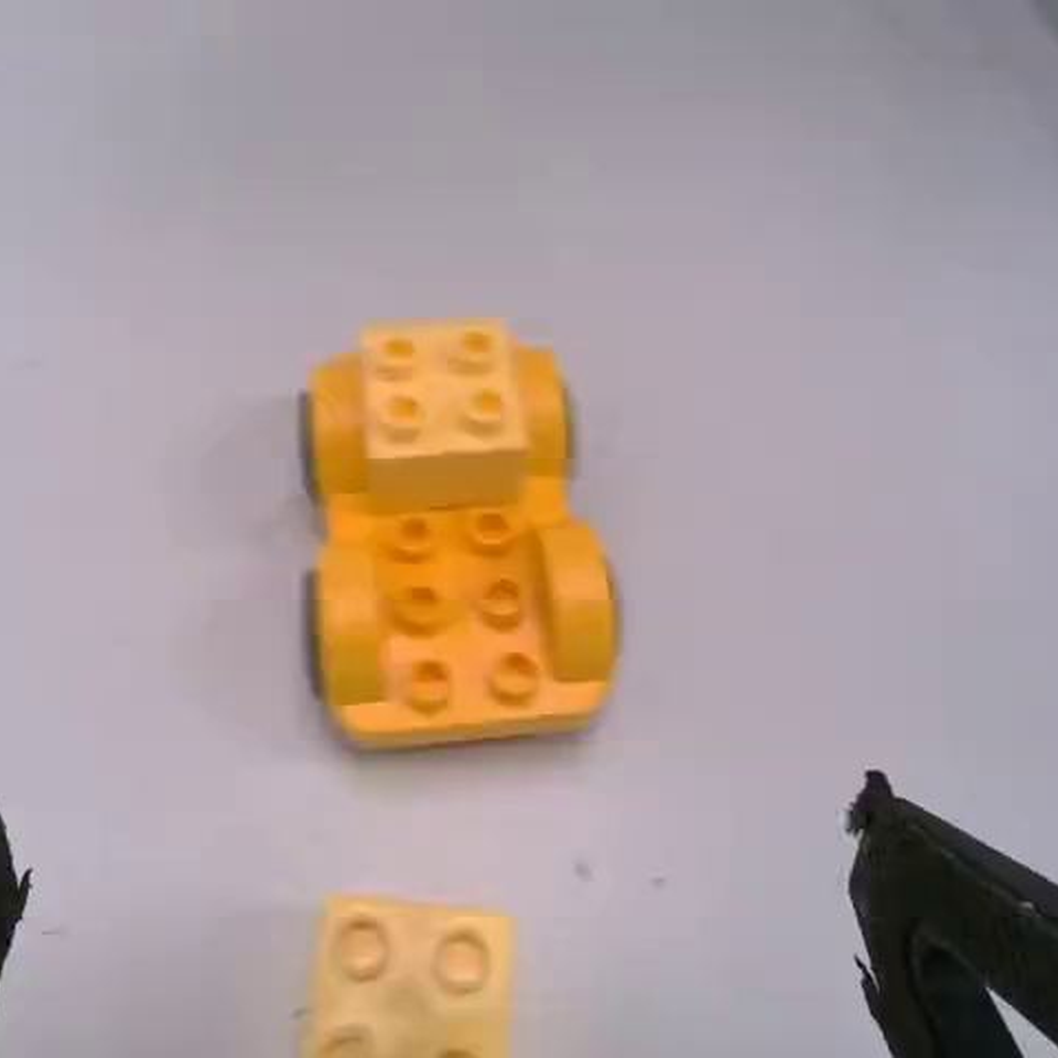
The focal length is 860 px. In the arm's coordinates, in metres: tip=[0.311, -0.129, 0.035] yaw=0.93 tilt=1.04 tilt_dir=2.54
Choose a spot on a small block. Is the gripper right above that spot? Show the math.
Small block: at (413, 981)
Spot straight below the gripper: (459, 925)
Offset right in the picture ≈ -0.008 m
Offset up in the picture ≈ -0.008 m
Picture right, in the arm's axes = (cos(yaw), sin(yaw)) = (cos(0.93), sin(0.93)) = (0.598, 0.802)
Picture up, in the arm's axes = (-sin(yaw), cos(yaw)) = (-0.802, 0.598)
Move = offset right * picture right + offset up * picture up = -0.008 * (0.598, 0.802) + (-0.008) * (-0.802, 0.598) = (0.002, -0.011) m
Goal = tip + move = (0.311, -0.129) + (0.002, -0.011) = (0.313, -0.140) m
Length of the move = sqrt(0.002^2 + (-0.011)^2) = 0.011 m
Lined up (within 0.02 m)? 0.011 < 0.02, so yes
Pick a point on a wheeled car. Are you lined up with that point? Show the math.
Wheeled car: at (457, 532)
Spot straight below the gripper: (459, 925)
Offset right in the picture ≈ 0.002 m
Offset up in the picture ≈ 0.075 m
Picture right, in the arm's axes = (cos(yaw), sin(yaw)) = (cos(0.93), sin(0.93)) = (0.598, 0.802)
Picture up, in the arm's axes = (-sin(yaw), cos(yaw)) = (-0.802, 0.598)
Move = offset right * picture right + offset up * picture up = 0.002 * (0.598, 0.802) + 0.075 * (-0.802, 0.598) = (-0.059, 0.046) m
Goal = tip + move = (0.311, -0.129) + (-0.059, 0.046) = (0.252, -0.083) m
Length of the move = sqrt((-0.059)^2 + 0.046^2) = 0.075 m
Lined up (within 0.02 m)? 0.075 >= 0.02, so no
